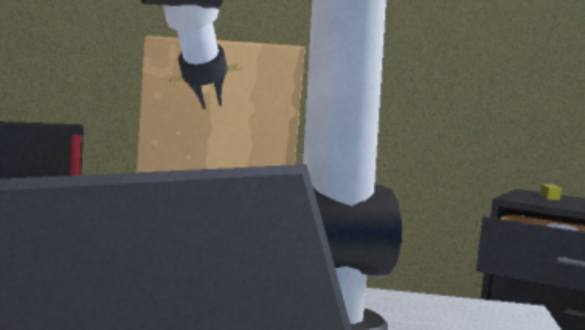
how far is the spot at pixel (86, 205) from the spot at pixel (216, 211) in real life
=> 0.124 m
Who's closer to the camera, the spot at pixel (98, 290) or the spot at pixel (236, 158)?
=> The spot at pixel (98, 290)
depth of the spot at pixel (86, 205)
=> 0.782 m
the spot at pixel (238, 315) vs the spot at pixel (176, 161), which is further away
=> The spot at pixel (176, 161)
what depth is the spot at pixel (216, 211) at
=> 0.865 m
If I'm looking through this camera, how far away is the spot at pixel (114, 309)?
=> 0.767 m
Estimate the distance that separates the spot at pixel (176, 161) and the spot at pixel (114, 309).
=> 1.730 m
